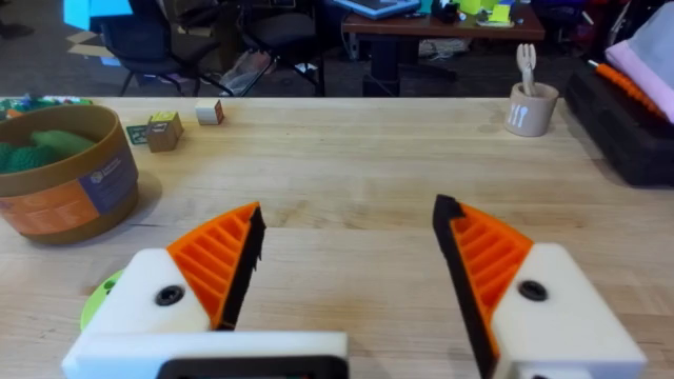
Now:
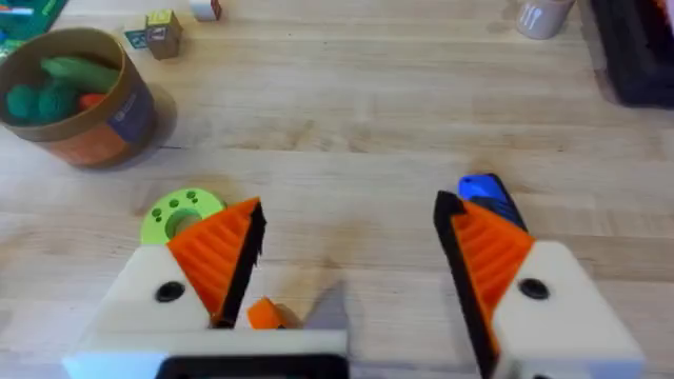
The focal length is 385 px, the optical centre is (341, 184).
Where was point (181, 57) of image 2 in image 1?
[177, 151]
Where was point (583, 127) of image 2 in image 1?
[598, 206]
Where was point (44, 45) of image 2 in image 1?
[43, 119]
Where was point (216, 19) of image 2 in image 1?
[217, 123]
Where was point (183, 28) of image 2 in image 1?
[184, 129]
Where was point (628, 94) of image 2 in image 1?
[633, 175]
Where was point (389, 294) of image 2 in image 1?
out of view
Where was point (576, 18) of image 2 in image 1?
[560, 122]
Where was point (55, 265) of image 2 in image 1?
out of view
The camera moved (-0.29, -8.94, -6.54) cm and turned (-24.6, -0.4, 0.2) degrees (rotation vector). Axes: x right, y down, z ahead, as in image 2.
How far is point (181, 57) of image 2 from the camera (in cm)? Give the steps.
In image 1: (177, 151)
Lens distortion: small
Without the rotation = (177, 151) rotated by (24.6, 0.4, -0.2) degrees = (156, -33)
Disparity in y = -33 - 57 = -90 px
Pixels from centre = -33 - 184 = -217 px
Depth = (focal length * move down - pixels from centre * move ahead) / disparity = (385 * (-8.94) - (-217) * (-6.54)) / (-90) = (-3441.9 - 1419.18) / (-90) = -4861.08 / (-90) = 54.0 cm
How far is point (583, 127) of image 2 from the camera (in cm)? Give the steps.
In image 1: (598, 206)
Lens distortion: small
Without the rotation = (598, 206) rotated by (24.6, 0.4, -0.2) degrees = (621, 32)
Disparity in y = 32 - 127 = -95 px
Pixels from centre = 32 - 184 = -152 px
Depth = (focal length * move down - pixels from centre * move ahead) / disparity = (385 * (-8.94) - (-152) * (-6.54)) / (-95) = (-3441.9 - 994.08) / (-95) = -4435.98 / (-95) = 46.7 cm
